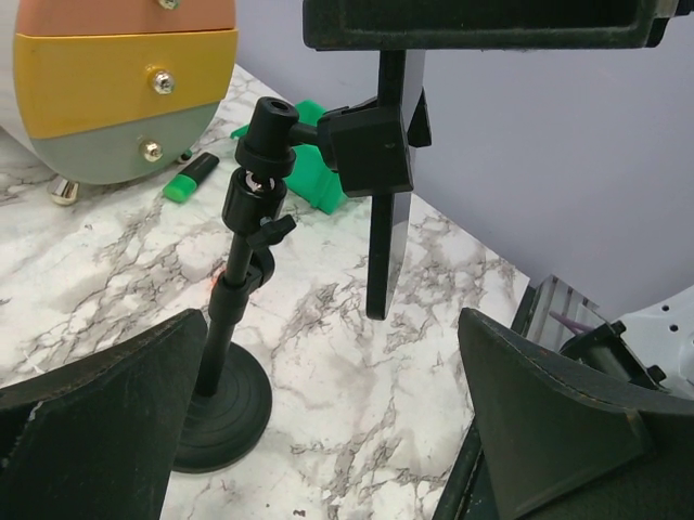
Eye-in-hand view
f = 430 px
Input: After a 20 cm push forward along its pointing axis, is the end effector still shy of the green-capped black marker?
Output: Yes.
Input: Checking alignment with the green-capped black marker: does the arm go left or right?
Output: Left.
